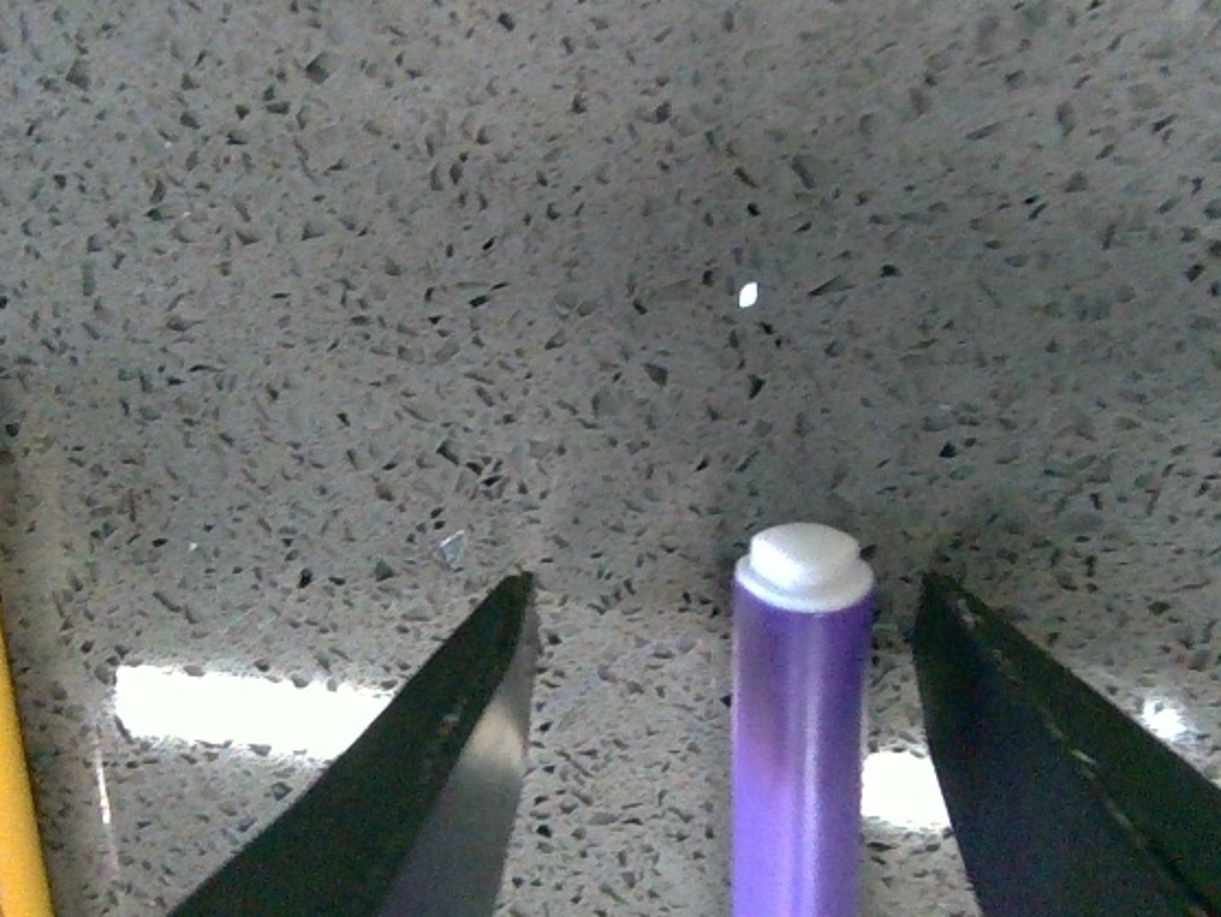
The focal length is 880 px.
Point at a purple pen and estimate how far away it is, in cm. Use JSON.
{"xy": [801, 600], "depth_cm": 9.2}
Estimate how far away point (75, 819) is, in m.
0.13
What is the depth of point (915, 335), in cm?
9.7
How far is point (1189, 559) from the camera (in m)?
0.10
